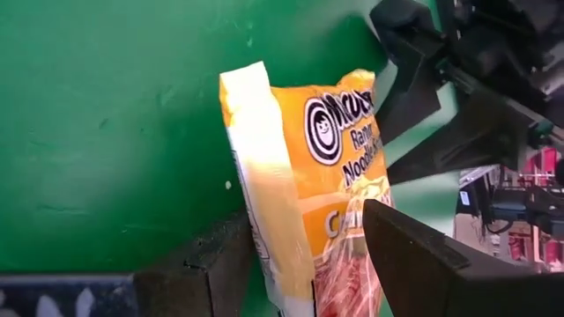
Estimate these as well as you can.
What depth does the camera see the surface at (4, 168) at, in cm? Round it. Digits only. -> 7
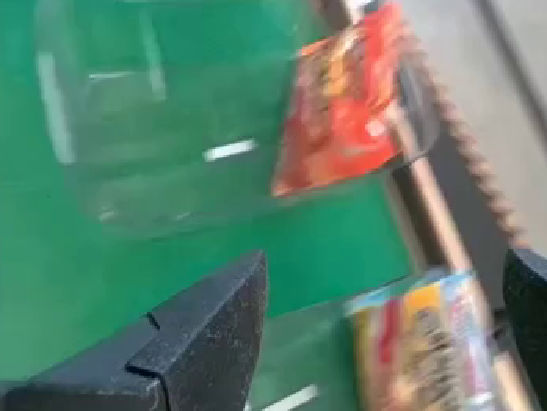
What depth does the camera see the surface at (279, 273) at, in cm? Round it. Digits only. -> 42
